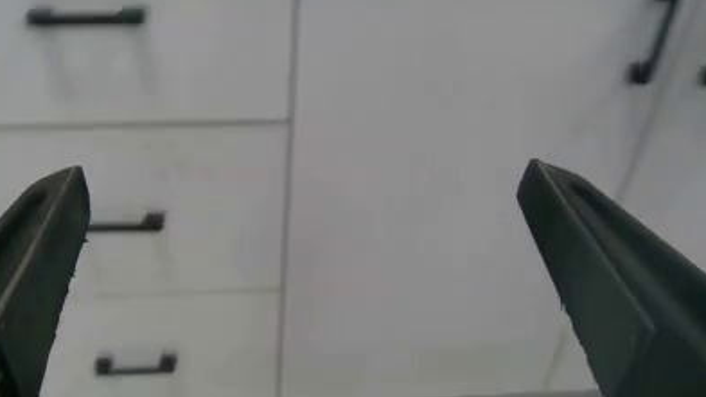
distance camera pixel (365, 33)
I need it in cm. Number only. 58.2
